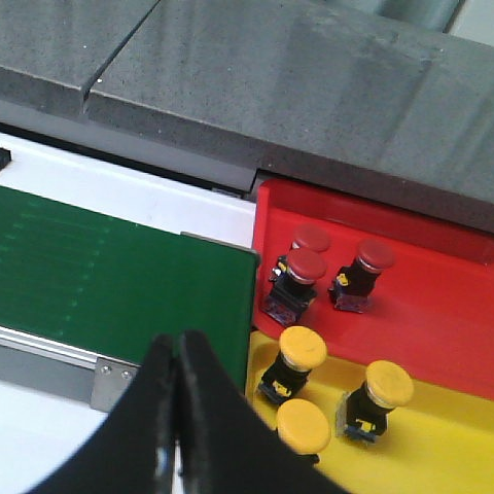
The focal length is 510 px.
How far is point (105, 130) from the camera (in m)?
0.637
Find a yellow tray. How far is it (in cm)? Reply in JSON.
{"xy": [444, 443], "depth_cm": 44.1}
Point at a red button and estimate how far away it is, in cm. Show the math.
Position in the image: (307, 265)
Opposite edges: (287, 254), (324, 273)
Apparent span = sqrt((324 - 287)^2 + (273 - 254)^2) = 42 px
Real span: about 3.6 cm
Depth = focal length * real span / apparent span = 510 * 3.6 / 42 = 43.7 cm
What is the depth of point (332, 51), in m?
0.839
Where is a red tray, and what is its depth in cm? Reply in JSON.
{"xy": [435, 319], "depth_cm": 55.2}
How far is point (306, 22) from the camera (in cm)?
92.4
